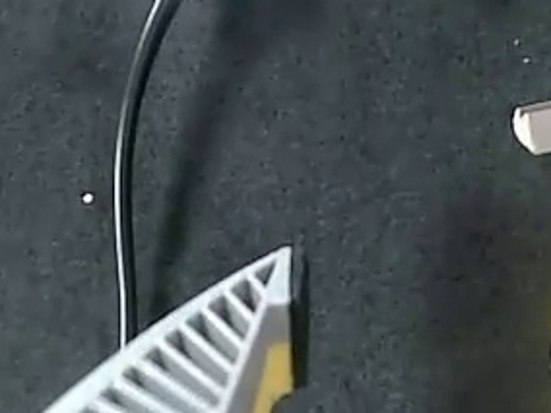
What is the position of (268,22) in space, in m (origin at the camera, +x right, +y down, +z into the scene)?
(-0.001, -0.036, 0.168)

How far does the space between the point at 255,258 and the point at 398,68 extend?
0.143 ft

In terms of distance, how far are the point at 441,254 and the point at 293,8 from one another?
0.055 meters

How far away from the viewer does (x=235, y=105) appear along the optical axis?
169 millimetres

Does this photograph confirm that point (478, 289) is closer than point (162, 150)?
Yes

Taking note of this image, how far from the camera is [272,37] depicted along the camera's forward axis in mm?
168

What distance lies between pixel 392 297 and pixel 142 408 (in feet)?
0.213

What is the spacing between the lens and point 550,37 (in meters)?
0.148

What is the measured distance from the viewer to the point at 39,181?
184 millimetres

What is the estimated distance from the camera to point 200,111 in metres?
0.172

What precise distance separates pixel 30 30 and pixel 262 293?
0.335 feet

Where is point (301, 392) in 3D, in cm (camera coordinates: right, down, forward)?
(0.5, 3.2, 15.8)

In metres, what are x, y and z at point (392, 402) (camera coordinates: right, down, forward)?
(0.020, 0.033, 0.151)

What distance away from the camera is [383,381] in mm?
152

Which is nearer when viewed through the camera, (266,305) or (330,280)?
(266,305)

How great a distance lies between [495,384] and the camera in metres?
0.145

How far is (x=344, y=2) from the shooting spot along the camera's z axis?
0.534 feet

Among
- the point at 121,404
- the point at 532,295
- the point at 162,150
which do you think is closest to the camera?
the point at 121,404

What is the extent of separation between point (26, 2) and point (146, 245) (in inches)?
2.42

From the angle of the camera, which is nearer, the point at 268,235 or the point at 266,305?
the point at 266,305

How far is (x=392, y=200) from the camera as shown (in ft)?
0.509

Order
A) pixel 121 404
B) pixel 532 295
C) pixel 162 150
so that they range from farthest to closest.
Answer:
pixel 162 150 > pixel 532 295 > pixel 121 404

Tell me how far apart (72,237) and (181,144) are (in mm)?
29
